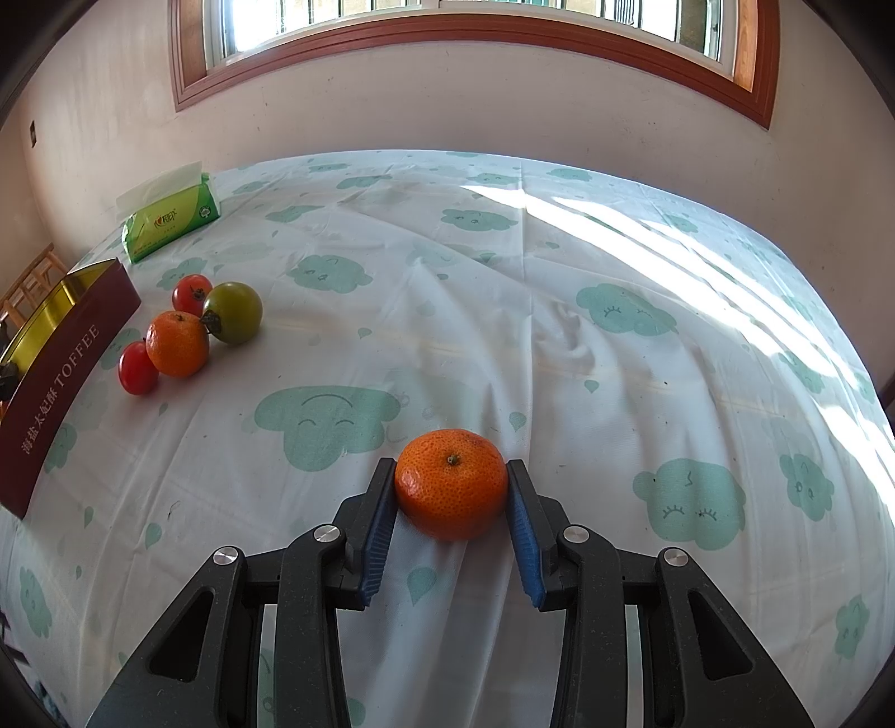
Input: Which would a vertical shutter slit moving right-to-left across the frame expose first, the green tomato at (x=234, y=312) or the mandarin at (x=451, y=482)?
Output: the mandarin
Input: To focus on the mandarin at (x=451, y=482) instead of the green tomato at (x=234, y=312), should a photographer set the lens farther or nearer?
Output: nearer
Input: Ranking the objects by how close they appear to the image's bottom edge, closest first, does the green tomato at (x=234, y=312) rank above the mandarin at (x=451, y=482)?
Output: no
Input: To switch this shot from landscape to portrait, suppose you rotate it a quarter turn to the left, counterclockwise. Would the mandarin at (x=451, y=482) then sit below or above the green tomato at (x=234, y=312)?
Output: above
